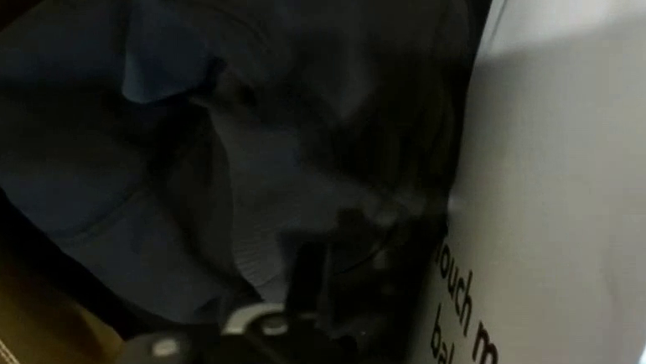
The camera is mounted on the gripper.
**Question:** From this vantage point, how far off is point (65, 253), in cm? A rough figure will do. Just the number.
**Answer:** 30

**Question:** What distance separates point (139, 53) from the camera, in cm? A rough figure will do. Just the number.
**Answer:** 25

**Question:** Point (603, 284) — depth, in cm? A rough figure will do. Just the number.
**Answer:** 14

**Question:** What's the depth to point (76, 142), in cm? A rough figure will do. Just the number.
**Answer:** 25

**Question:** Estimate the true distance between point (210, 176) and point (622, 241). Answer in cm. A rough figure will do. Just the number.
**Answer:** 18

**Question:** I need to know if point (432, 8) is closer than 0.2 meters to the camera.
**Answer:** no

